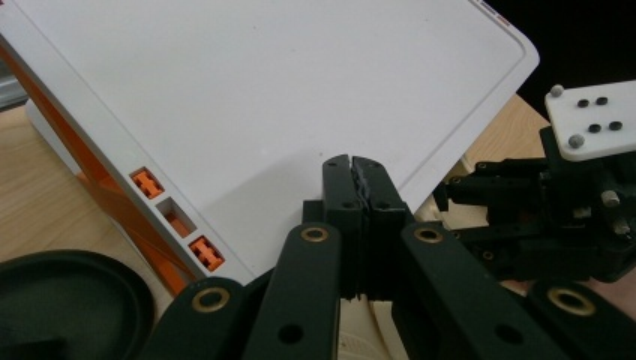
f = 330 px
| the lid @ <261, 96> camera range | 125 millimeters |
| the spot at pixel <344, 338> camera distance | 253 millimeters |
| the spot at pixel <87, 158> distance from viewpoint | 141 millimeters |
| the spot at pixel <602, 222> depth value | 164 millimeters |
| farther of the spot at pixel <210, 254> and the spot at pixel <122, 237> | the spot at pixel <122, 237> |
